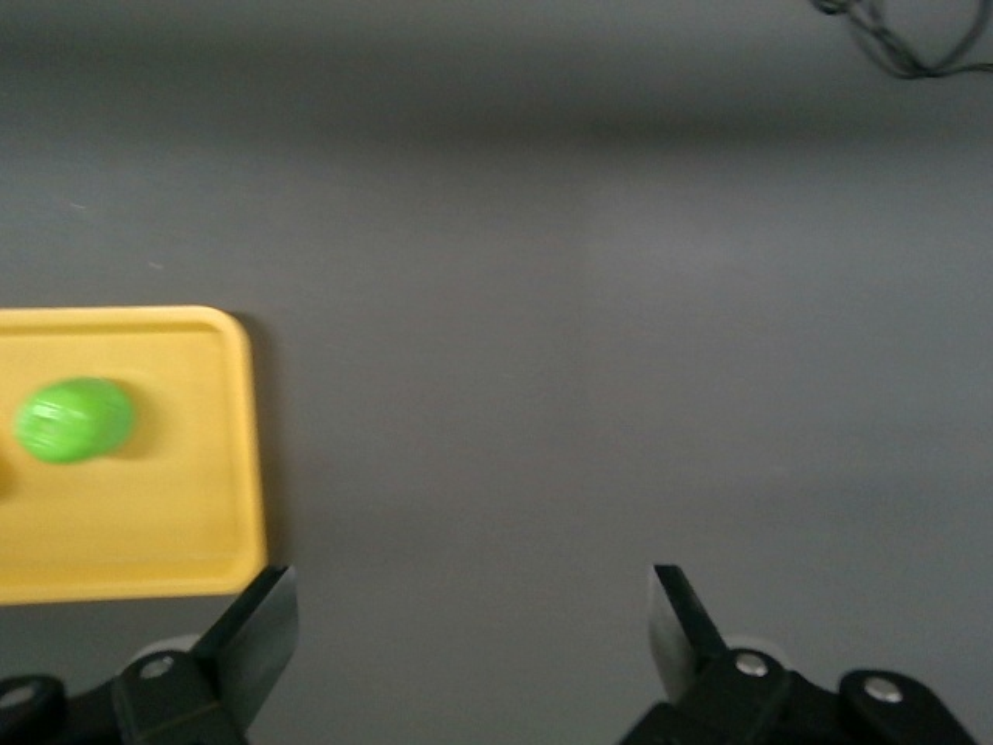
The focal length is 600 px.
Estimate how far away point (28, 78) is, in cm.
50.9
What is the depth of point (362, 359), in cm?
56.1
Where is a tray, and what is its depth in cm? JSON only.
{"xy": [235, 450], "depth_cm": 55.5}
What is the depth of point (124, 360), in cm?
54.3
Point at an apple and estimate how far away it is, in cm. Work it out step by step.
Position in the image: (72, 421)
Endpoints: (68, 379), (81, 460)
Apparent size = √((81 - 68)² + (460 - 379)²) = 82 px
Physical size ≈ 7.0 cm
Depth = focal length × physical size / apparent size = 600 × 7.0 / 82 = 51.2 cm
